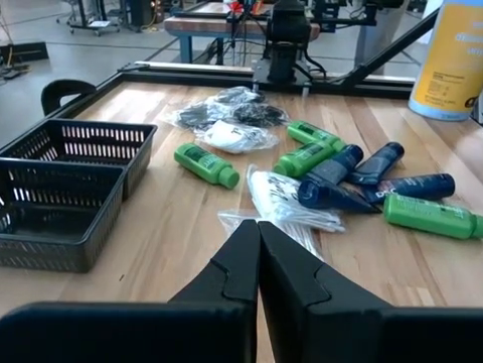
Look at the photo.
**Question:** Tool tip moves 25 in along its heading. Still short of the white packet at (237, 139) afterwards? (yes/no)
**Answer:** No

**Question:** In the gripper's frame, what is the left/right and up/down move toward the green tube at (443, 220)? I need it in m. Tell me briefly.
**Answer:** Go 0.217 m right and 0.096 m down.

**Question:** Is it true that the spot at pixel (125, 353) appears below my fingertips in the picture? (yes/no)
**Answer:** Yes.

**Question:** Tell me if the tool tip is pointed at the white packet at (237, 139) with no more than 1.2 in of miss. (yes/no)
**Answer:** No

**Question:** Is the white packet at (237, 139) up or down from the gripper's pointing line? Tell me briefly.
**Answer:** The gripper should go down.

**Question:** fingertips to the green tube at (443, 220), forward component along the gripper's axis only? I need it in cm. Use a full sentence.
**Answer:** For the fingertips to be even with the green tube at (443, 220), the arm must advance 20.9 cm.

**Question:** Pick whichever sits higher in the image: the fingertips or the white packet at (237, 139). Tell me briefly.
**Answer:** In the image, the white packet at (237, 139) appears higher than the fingertips.

